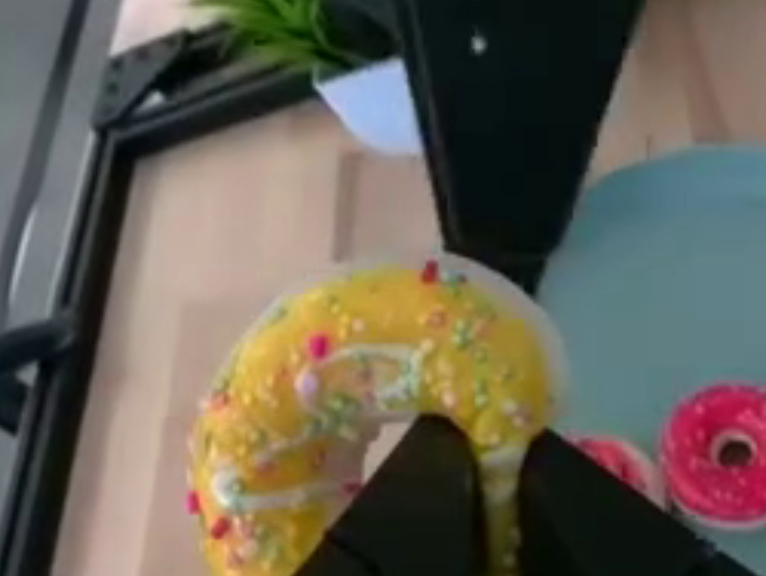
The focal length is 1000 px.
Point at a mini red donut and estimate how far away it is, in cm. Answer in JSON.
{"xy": [739, 451], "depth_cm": 33.1}
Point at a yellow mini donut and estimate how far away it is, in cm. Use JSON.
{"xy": [405, 341], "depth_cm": 10.4}
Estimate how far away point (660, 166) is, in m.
0.397
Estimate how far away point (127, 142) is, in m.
0.576
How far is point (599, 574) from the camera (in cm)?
7.2
